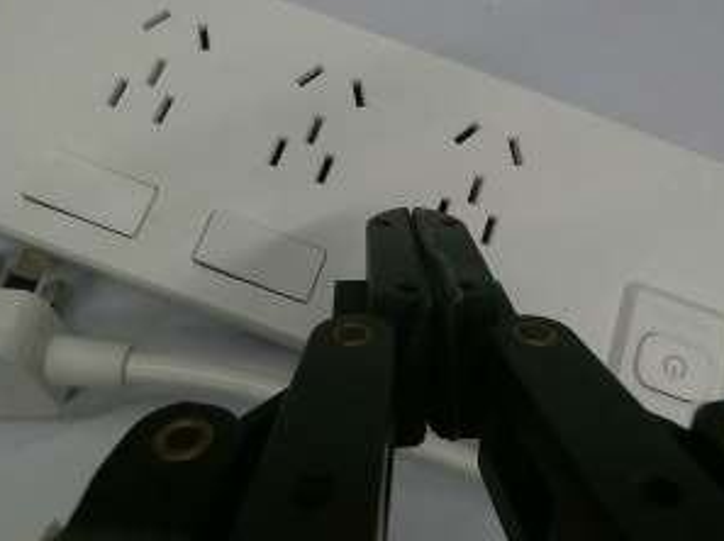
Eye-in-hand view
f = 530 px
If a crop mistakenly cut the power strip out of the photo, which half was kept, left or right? right
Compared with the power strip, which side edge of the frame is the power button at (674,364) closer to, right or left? right
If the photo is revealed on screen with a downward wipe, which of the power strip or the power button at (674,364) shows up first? the power strip
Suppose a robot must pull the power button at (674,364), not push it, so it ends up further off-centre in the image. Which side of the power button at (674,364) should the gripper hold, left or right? right
